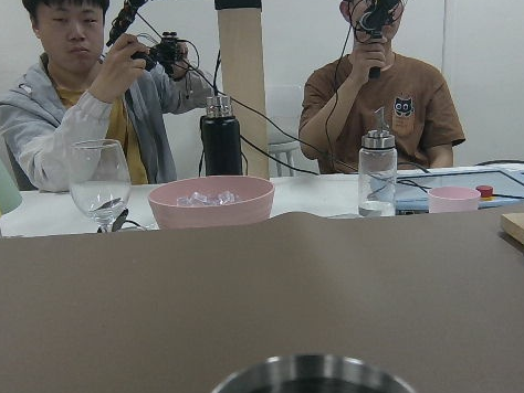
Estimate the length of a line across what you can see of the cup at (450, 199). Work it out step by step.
True span ≈ 7.2 cm
Edge pixels: (428, 199), (479, 199)
Span in pixels = 479 - 428 = 51 px
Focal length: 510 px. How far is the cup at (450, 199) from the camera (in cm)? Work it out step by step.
Distance from the camera = focal length · true span / span in pixels = 510 · 7.2 / 51 = 72.0 cm
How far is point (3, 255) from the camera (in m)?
0.536
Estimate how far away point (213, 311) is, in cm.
39.8
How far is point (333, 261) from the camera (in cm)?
48.4
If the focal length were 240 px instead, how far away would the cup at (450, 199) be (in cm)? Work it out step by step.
Distance from the camera = focal length · true span / span in pixels = 240 · 7.2 / 51 = 33.9 cm
